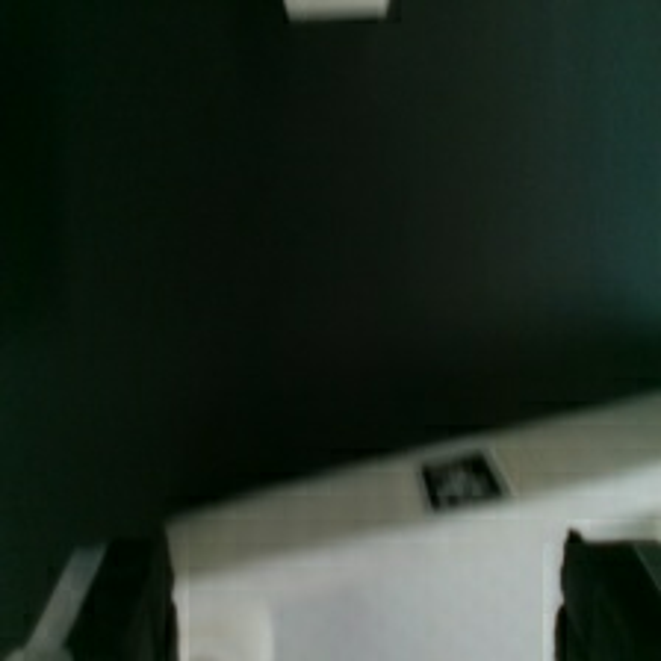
Question: 10 in — is the spot at (455, 196) closer than that to the camera?
Answer: yes

Question: At what distance from the camera does the spot at (270, 329) appear (inches)?
Answer: 6.1

Question: Say the depth of the spot at (591, 113). Answer in inches.
Answer: 5.8

Question: Quick one: depth of the spot at (19, 157) (inches)?
Answer: 5.9

Question: Compute the depth of the spot at (72, 329) in camera coordinates. Answer in inches.
Answer: 6.1

